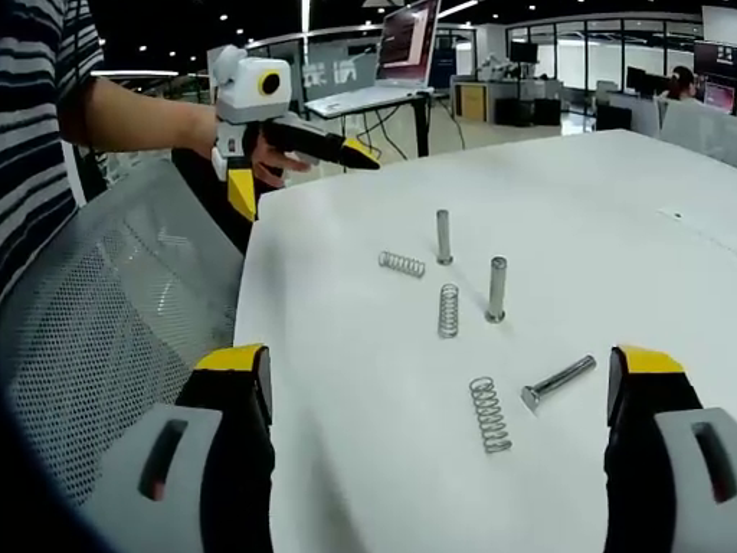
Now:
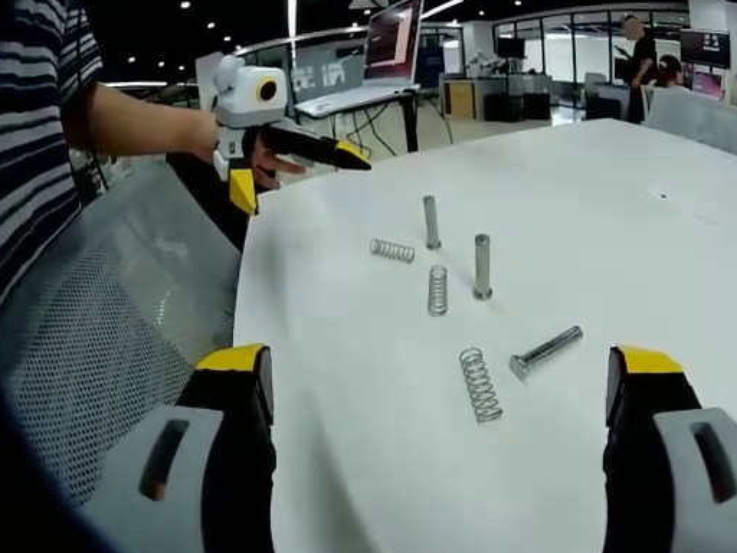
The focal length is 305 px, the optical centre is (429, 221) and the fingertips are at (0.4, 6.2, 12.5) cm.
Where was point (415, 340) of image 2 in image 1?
[423, 364]
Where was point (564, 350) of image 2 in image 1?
[576, 380]
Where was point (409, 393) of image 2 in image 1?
[416, 420]
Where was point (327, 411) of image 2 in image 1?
[329, 428]
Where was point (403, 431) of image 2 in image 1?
[409, 458]
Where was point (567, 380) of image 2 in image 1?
[579, 412]
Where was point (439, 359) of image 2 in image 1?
[448, 384]
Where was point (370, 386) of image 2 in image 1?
[375, 409]
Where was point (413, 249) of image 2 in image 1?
[424, 264]
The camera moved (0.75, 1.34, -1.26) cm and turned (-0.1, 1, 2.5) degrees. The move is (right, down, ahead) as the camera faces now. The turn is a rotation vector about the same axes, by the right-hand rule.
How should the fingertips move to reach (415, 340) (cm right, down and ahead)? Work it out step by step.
Match in image 1: (423, 364)
Lens distortion: too large to triangulate
Depth ≈ 21.8 cm
Right of the camera ≈ -1.1 cm
Down from the camera ≈ 9.0 cm
Offset = (right, down, depth) - fingertips = (-1.1, 9.0, 21.8) - (0.4, 6.2, 12.5) = (-1.5, 2.8, 9.3) cm
Is that point where the fingertips would close? no
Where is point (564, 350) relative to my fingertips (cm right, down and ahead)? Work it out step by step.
Match in image 1: (576, 380)
Lens distortion: too large to triangulate
Depth ≈ 18.9 cm
Right of the camera ≈ 9.6 cm
Down from the camera ≈ 9.2 cm
Offset = (right, down, depth) - fingertips = (9.6, 9.2, 18.9) - (0.4, 6.2, 12.5) = (9.2, 3.0, 6.4) cm
Is that point where the fingertips would close? no
